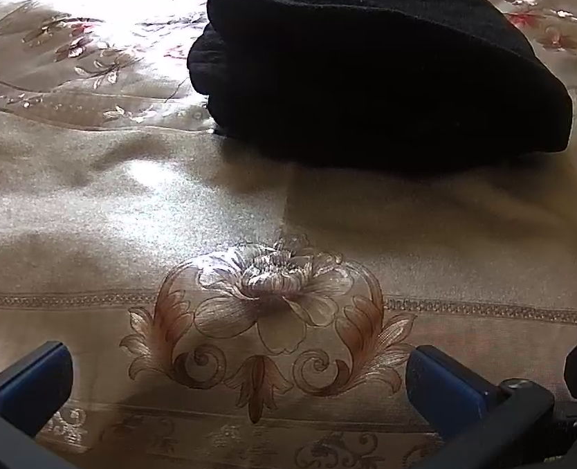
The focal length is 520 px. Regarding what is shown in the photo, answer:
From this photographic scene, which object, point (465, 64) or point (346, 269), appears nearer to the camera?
point (346, 269)

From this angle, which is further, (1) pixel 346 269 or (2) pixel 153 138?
(2) pixel 153 138

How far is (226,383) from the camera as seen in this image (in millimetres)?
168

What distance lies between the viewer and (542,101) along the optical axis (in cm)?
23.2

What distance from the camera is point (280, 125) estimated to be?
260 millimetres

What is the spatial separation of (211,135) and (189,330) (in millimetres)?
142

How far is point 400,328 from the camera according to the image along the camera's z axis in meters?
0.170

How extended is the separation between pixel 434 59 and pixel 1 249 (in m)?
0.229

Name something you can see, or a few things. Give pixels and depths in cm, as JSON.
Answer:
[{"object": "floral bedspread", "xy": [96, 218], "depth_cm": 23.4}, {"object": "black pants", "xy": [381, 59], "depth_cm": 23.4}]

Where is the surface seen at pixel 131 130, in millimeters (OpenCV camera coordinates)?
(-95, -63, 301)

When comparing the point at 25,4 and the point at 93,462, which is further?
the point at 25,4

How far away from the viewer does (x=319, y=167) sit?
25.9cm

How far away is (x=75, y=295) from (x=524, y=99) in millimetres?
227

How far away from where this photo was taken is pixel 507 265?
7.97 inches

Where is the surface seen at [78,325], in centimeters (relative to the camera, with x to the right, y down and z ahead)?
(-8.3, 3.6, 19.1)

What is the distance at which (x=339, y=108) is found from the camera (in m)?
0.249

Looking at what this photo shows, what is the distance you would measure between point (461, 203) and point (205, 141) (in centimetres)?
14.2

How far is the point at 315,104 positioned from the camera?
0.251 metres
